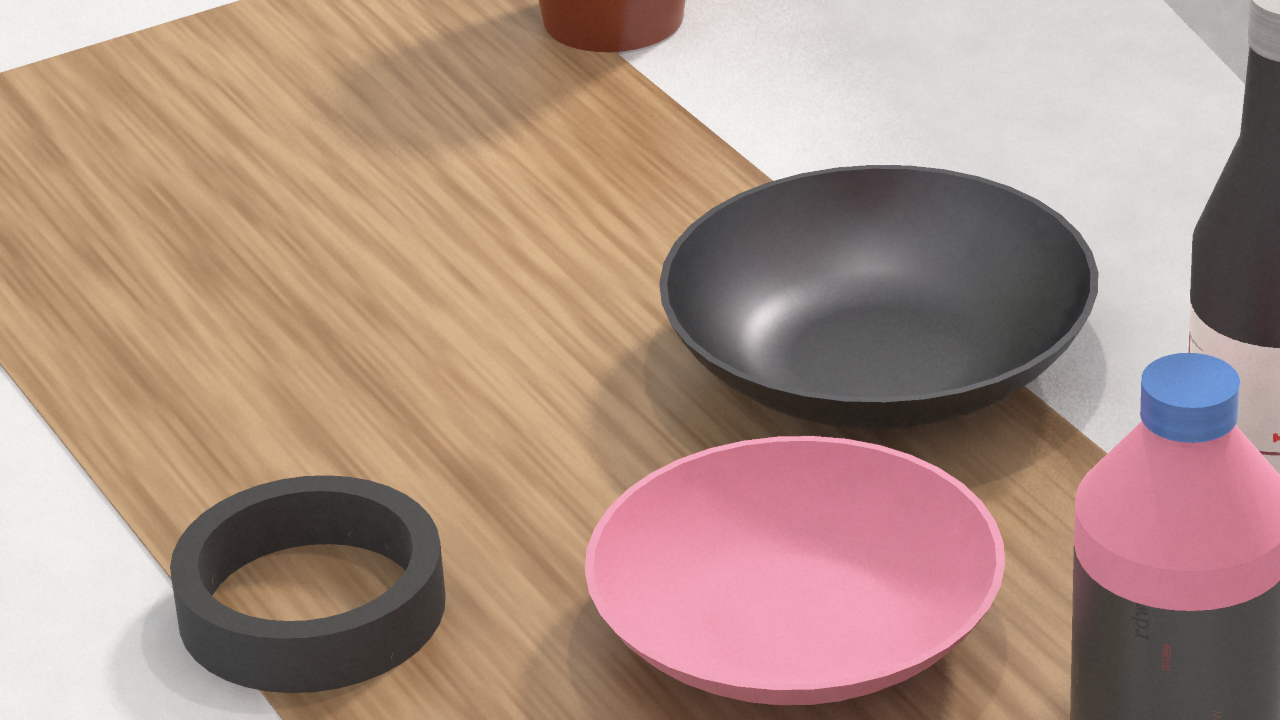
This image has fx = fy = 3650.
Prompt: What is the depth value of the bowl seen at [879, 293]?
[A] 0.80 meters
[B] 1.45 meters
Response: [B] 1.45 meters

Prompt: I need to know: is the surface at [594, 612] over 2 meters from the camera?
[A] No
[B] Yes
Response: [A] No

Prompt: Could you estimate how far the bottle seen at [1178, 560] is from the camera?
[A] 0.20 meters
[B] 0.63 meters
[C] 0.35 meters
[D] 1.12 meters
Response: [D] 1.12 meters

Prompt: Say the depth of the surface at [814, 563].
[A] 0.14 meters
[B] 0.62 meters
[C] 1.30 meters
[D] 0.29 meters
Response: [C] 1.30 meters

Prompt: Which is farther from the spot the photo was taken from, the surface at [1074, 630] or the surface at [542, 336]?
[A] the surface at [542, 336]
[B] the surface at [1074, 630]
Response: [A] the surface at [542, 336]

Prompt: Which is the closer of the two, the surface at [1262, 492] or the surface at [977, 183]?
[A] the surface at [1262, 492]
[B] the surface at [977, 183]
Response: [A] the surface at [1262, 492]

